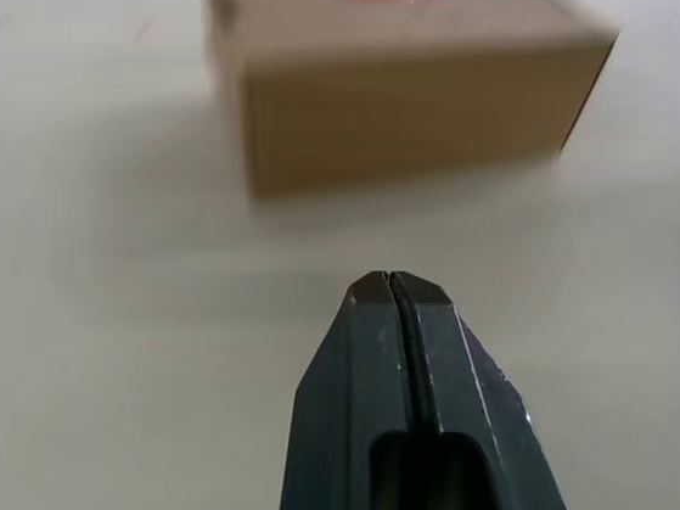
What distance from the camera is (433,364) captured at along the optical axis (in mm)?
63

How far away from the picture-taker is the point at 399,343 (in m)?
0.07

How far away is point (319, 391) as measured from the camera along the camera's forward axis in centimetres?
6.3

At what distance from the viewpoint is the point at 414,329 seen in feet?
0.23

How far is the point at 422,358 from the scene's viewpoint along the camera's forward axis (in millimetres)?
64
